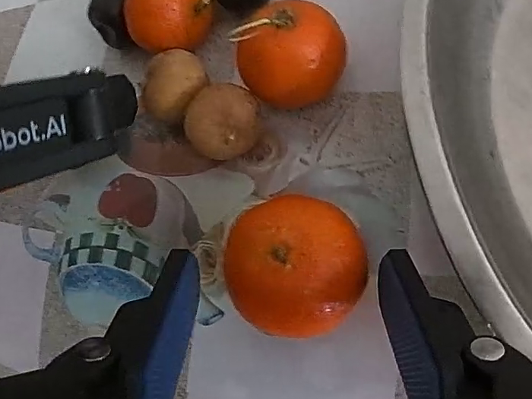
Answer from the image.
Prompt: in the picture, is the tangerine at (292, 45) down or up relative to the orange at (292, 255)?
Response: Up.

Prompt: Is the tangerine narrower than 6.2 cm or not? Return a boolean.
Response: True

Prompt: Is the orange at (292, 255) too wide for fingers limited to a 1.9 cm opening? Return a boolean.
Response: True

